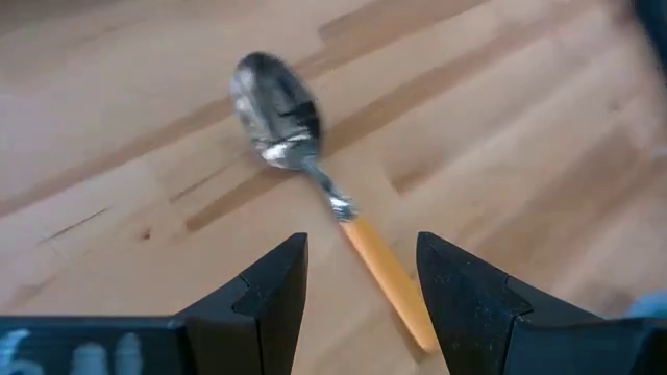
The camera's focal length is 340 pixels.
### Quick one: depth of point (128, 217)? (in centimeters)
About 15.5 centimeters from the camera.

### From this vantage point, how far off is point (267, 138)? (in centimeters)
Looks like 17.1 centimeters.

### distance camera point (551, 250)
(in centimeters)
Somewhere near 25.4 centimeters.

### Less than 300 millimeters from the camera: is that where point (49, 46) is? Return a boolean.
True

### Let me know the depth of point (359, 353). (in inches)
7.4 inches, roughly.

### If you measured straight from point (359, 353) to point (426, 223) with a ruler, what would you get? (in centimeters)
Roughly 8.8 centimeters in a straight line.

